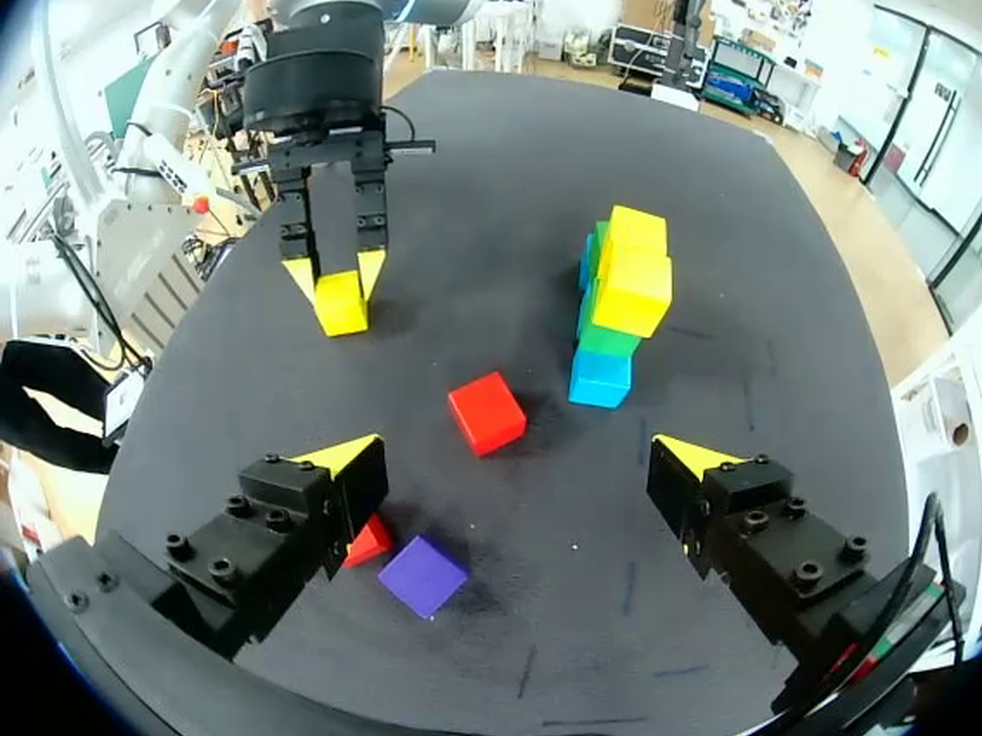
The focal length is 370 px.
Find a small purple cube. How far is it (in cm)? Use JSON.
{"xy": [421, 577], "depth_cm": 12.3}
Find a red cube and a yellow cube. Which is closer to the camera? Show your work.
Red cube: pixel (491, 419), depth ≈ 17.4 cm
Yellow cube: pixel (636, 290), depth ≈ 15.4 cm
Comparison: 15.4 < 17.4
Answer: yellow cube
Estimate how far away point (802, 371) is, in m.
0.23
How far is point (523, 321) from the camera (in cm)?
24.7
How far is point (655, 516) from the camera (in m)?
0.17
